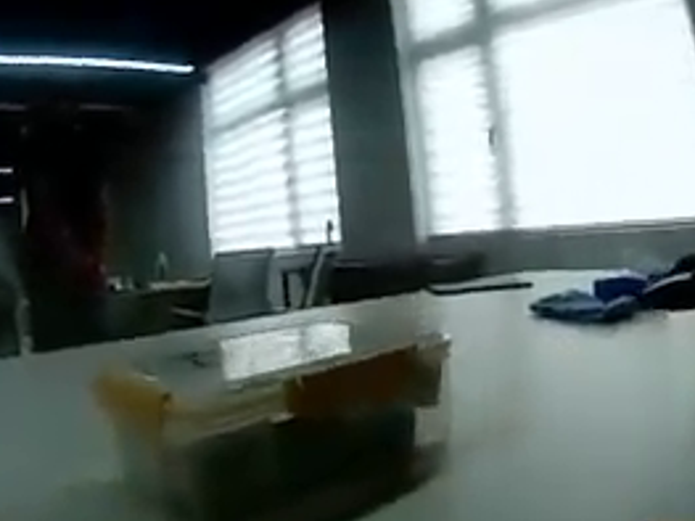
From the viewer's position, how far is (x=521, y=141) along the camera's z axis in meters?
2.710

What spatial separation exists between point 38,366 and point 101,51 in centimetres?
425.6

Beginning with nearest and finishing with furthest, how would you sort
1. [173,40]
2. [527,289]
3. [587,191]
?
[527,289], [587,191], [173,40]

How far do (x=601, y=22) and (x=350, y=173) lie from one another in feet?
6.132

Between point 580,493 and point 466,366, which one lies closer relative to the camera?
point 580,493

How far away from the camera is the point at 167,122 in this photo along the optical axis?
5523 millimetres

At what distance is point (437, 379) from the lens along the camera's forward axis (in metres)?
0.402

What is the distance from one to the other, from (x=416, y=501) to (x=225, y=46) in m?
4.960

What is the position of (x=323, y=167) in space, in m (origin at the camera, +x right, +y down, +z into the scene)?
(-0.163, -0.636, 3.828)

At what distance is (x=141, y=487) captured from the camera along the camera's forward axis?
0.364 metres

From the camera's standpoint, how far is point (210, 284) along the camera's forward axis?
327.4 cm

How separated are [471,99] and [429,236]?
32.58 inches

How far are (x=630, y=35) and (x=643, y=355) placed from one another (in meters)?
2.166

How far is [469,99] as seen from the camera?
9.641 ft

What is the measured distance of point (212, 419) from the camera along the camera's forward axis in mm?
300

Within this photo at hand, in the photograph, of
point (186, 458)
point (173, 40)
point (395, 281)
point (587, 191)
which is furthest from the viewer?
point (173, 40)

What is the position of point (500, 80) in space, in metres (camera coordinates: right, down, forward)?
(0.806, -0.942, 2.761)

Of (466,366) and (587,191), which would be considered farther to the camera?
(587,191)

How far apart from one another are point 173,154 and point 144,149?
71.1 centimetres

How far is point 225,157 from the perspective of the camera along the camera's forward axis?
4.781 meters

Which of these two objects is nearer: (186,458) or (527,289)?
(186,458)

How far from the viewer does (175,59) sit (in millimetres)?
4730

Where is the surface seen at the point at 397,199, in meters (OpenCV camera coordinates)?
(0.300, -0.362, 3.331)
